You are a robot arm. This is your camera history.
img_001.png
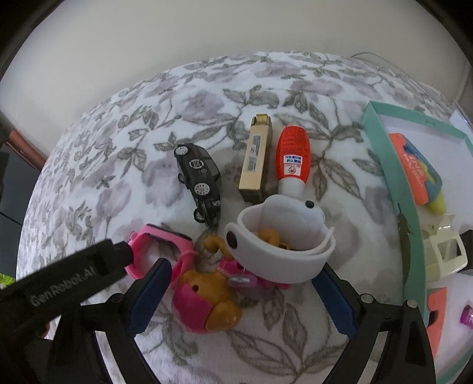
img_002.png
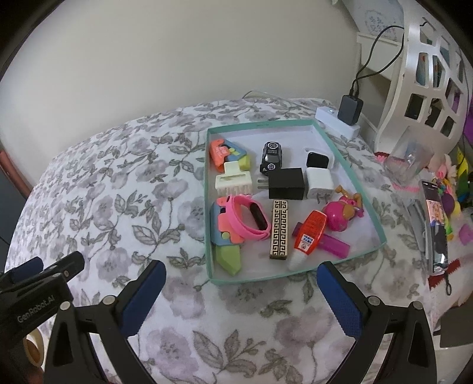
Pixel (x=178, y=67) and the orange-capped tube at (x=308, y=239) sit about 0.575 m from each other.
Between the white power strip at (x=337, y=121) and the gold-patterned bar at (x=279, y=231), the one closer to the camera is the gold-patterned bar.
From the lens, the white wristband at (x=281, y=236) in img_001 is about 0.107 m away.
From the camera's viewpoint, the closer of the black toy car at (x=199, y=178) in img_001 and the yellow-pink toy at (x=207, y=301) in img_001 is the yellow-pink toy.
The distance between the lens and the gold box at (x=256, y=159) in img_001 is 0.129 m.
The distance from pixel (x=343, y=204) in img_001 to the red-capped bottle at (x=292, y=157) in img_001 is 0.053 m.
